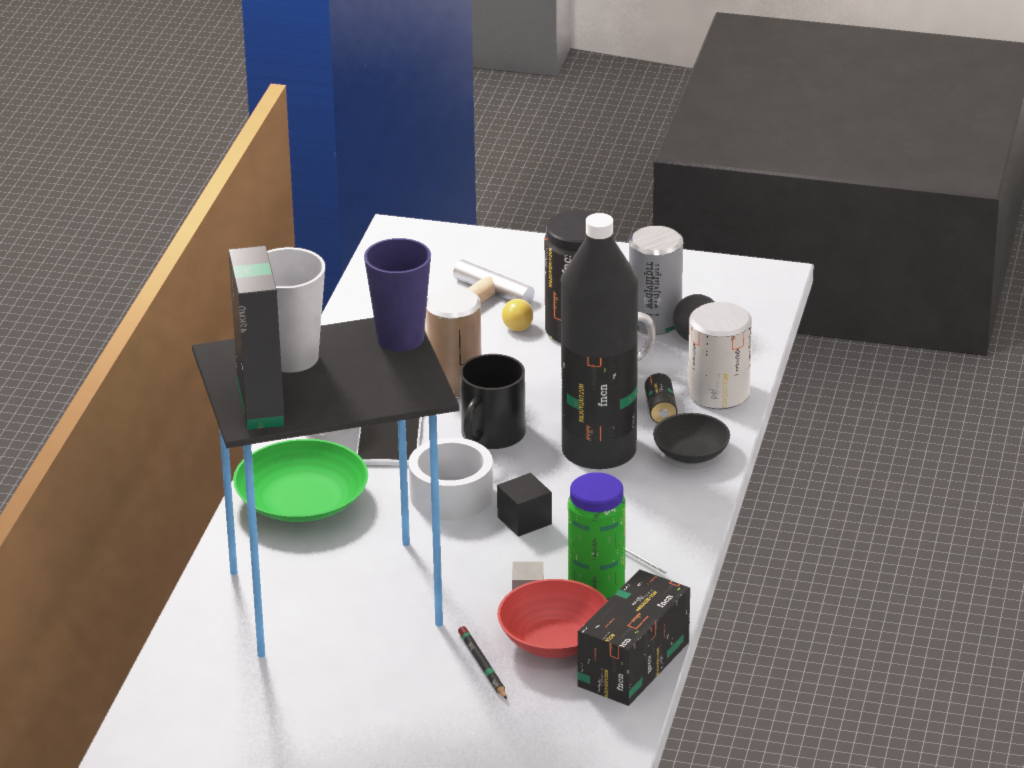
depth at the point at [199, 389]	4.2 metres
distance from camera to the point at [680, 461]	3.9 metres
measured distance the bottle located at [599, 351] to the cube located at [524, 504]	0.2 metres
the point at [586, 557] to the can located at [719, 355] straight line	0.4 metres
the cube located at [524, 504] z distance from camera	3.8 metres
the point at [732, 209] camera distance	5.7 metres
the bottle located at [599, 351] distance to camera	3.8 metres
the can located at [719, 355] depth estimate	4.0 metres
